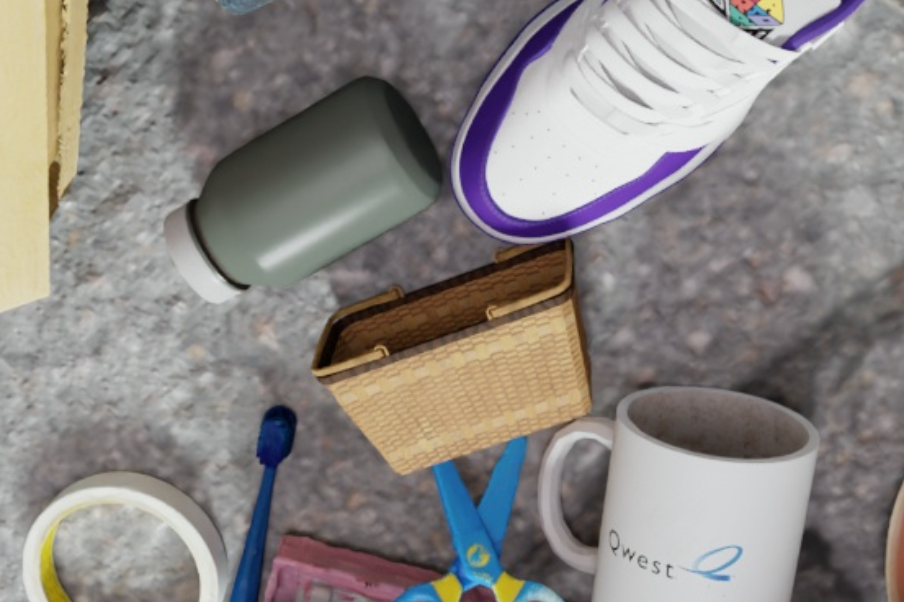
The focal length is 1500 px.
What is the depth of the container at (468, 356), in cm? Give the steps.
Endpoints: (312, 374), (577, 290)
True size: about 11.7 cm
Size in the image = sqrt((577 - 312)^2 + (374 - 290)^2) = 278 px
Depth = focal length * true size / size in the image = 1500 * 11.7 / 278 = 63.1 cm
